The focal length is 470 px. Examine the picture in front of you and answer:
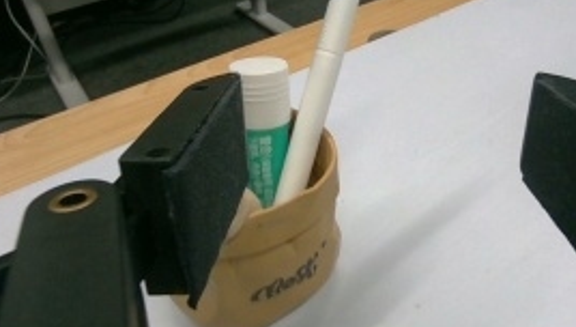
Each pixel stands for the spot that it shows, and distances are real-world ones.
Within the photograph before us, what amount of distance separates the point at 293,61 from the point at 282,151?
0.801 feet

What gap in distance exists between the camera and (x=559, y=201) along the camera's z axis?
0.091m

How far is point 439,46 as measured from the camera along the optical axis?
1.340 feet

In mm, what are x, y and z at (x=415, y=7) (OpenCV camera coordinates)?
(146, -179, 510)

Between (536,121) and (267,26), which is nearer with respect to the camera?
(536,121)

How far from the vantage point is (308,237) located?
0.200 metres

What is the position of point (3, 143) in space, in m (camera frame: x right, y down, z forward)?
(-0.211, -0.017, 0.380)

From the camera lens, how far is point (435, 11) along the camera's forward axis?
0.497 m

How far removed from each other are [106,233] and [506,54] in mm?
404

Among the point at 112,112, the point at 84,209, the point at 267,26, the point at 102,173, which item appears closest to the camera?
the point at 84,209

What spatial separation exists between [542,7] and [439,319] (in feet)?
1.266

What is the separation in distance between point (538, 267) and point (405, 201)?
8.1 cm

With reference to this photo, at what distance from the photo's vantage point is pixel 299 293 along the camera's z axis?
0.716 ft

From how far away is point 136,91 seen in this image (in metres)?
0.420

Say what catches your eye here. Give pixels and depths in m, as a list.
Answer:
- green label (263,128): 0.203 m
- white pen (319,89): 0.200 m
- cup (267,242): 0.185 m

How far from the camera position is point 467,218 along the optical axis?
0.264m

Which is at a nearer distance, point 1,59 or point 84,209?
point 84,209

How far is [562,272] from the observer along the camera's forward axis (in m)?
0.231
